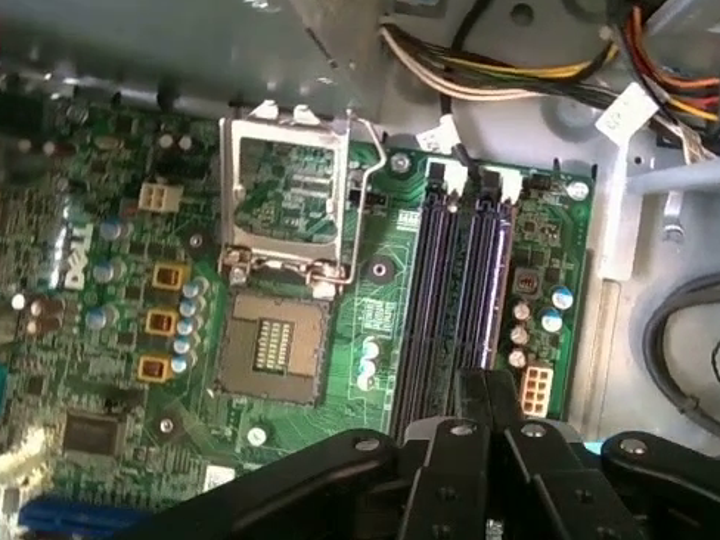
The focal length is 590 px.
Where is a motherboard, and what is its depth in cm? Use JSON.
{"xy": [261, 282], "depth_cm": 23.3}
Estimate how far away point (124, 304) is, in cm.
23.4
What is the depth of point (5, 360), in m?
0.233
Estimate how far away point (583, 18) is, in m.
0.248
